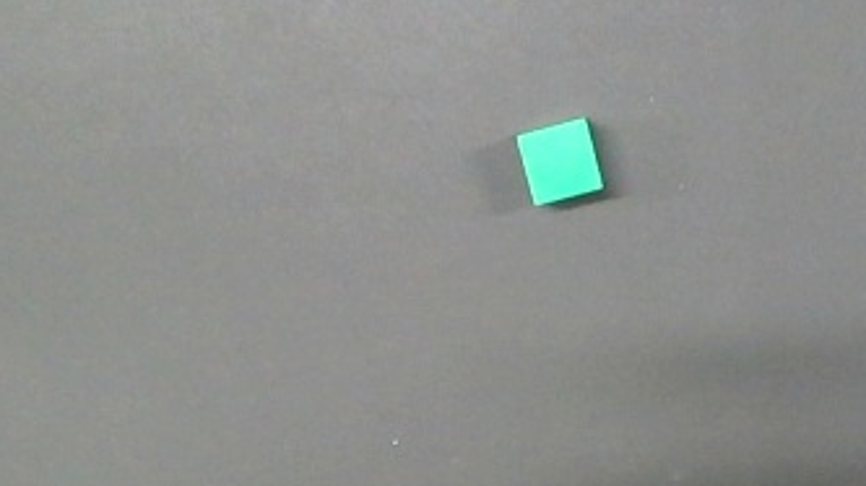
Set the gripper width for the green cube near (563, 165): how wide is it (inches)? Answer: 1.4 inches
